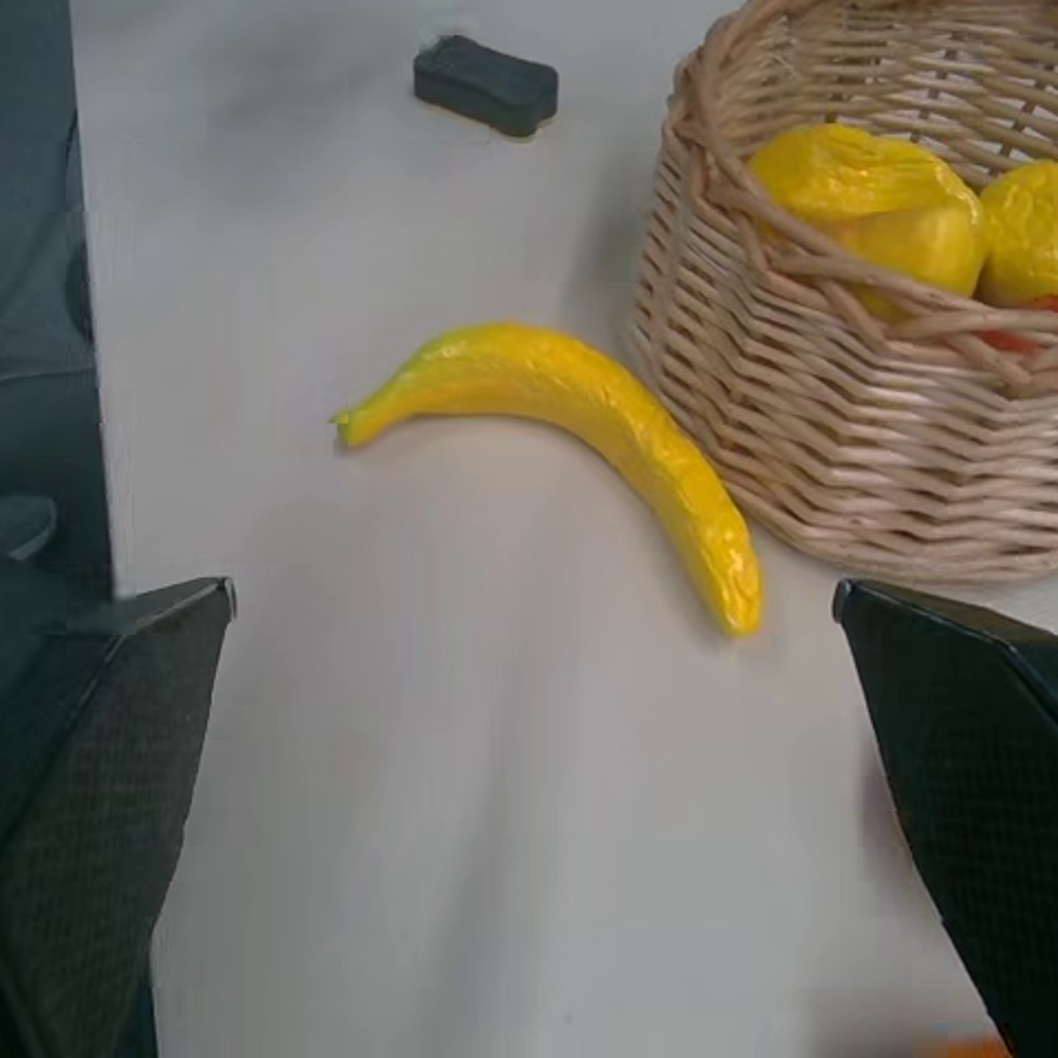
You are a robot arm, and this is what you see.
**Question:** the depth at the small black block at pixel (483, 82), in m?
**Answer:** 0.430 m

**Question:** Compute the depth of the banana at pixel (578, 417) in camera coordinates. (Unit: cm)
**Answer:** 29.2 cm

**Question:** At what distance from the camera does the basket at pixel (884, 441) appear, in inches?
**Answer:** 9.4 in

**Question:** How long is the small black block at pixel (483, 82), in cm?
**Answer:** 7.5 cm

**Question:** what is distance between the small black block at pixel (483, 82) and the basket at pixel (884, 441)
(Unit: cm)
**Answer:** 29.5 cm

